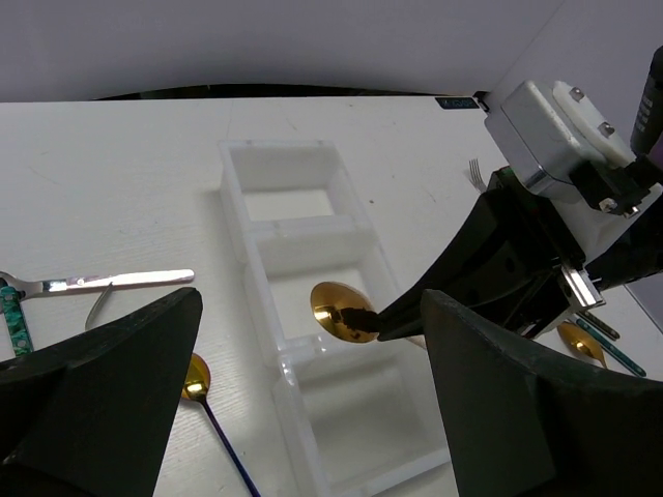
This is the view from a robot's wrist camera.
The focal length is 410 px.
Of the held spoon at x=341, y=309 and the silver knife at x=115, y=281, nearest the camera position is the held spoon.
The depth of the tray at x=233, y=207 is 41 cm.
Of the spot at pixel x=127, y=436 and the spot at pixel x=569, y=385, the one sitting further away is the spot at pixel x=127, y=436.
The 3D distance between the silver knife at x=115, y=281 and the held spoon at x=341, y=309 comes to 27 cm.
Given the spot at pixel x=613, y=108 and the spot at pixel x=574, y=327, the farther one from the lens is the spot at pixel x=613, y=108.
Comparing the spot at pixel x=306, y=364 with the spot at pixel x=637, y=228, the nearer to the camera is the spot at pixel x=637, y=228.
